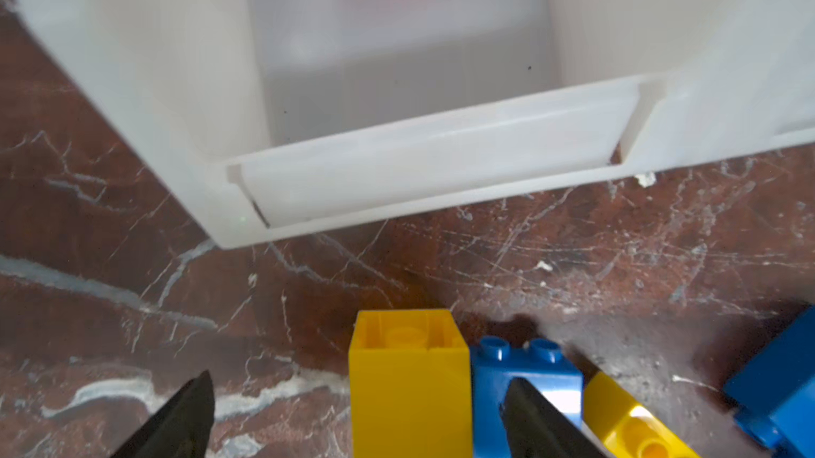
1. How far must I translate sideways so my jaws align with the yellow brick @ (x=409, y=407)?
Right 0.014 m
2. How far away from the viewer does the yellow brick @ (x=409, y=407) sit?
0.096 m
